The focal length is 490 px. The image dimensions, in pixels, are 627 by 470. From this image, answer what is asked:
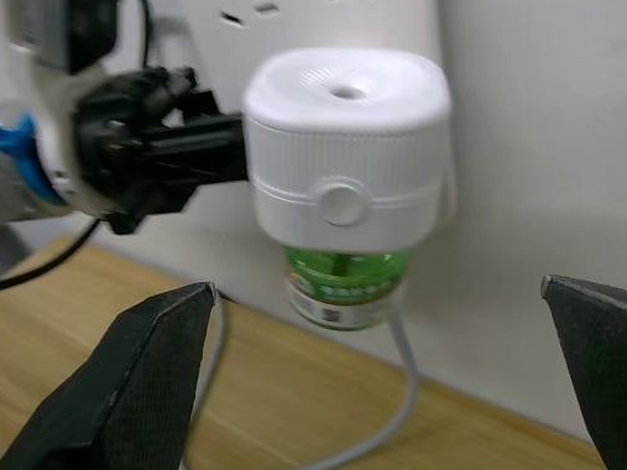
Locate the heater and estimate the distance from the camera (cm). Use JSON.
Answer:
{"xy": [345, 134], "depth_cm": 11.5}

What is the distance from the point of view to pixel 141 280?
0.532 meters

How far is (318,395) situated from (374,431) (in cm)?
5.4

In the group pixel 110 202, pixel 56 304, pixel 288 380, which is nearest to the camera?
pixel 110 202

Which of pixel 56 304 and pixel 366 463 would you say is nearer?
pixel 366 463

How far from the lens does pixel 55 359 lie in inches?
18.46

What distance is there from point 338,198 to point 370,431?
26.2 centimetres

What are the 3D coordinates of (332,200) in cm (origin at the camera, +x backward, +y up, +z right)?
(-12.3, 0.8, 0.5)

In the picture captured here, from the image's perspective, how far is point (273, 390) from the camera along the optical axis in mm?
382

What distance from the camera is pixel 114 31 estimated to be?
0.197 m

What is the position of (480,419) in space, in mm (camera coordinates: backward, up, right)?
(-324, -129, 116)

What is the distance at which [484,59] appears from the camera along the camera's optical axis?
19.3 centimetres

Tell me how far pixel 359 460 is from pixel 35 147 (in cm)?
26.7

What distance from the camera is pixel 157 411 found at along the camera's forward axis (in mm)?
73

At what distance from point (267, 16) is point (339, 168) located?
3.86 inches

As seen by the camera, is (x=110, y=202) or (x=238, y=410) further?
(x=238, y=410)

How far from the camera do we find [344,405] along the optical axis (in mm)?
357

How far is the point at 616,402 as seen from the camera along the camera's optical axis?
74 mm
